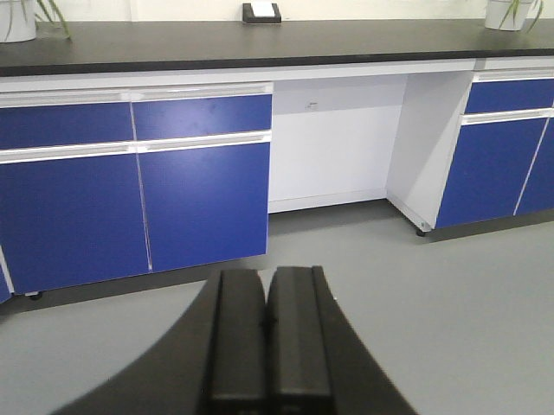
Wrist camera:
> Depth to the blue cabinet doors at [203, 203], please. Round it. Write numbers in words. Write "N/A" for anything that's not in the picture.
One hundred thirty-two centimetres
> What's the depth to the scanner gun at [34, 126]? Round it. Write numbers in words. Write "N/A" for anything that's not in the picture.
N/A
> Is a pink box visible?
No
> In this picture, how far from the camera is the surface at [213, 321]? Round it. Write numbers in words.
Ten centimetres
